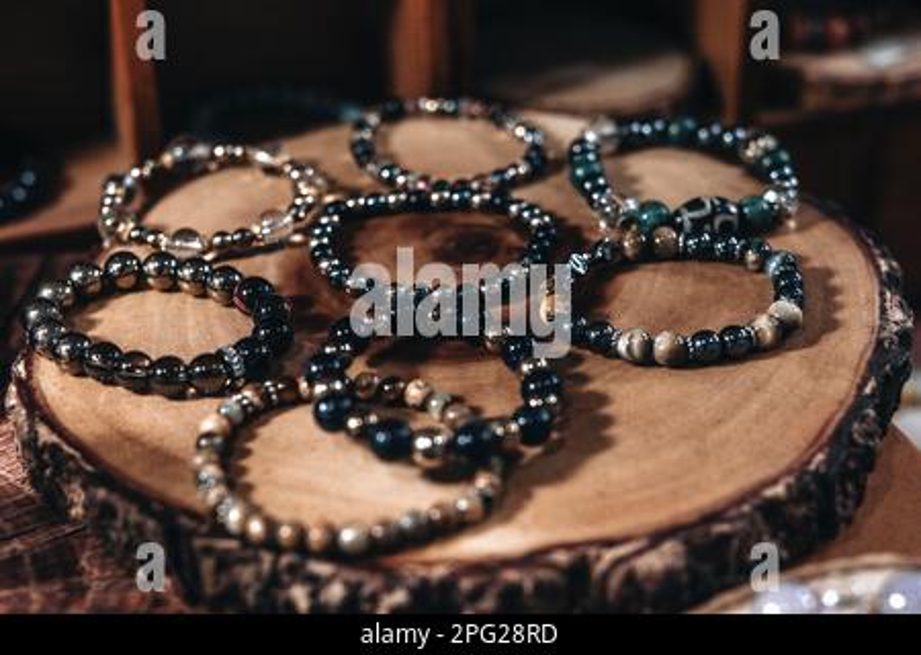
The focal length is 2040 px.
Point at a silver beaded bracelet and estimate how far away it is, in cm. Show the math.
Pixel: (195, 164)
Edges: (99, 209), (328, 187)
Size in pixels = sqrt((328 - 99)^2 + (209 - 187)^2) = 230 px
Real size: about 7.1 cm
Depth = focal length * real size / size in pixels = 2040 * 7.1 / 230 = 63.0 cm
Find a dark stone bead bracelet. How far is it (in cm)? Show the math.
Pixel: (164, 367)
Edges: (21, 318), (293, 334)
Size in pixels = sqrt((293 - 21)^2 + (334 - 318)^2) = 272 px
Real size: about 7.4 cm
Depth = focal length * real size / size in pixels = 2040 * 7.4 / 272 = 55.5 cm
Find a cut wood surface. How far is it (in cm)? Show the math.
Pixel: (574, 502)
Edges: (21, 434), (899, 385)
Size in pixels = sqrt((899 - 21)^2 + (434 - 385)^2) = 879 px
Real size: about 22.3 cm
Depth = focal length * real size / size in pixels = 2040 * 22.3 / 879 = 51.8 cm
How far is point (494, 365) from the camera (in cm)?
55.2
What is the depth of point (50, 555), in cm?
53.1
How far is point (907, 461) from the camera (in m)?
0.57
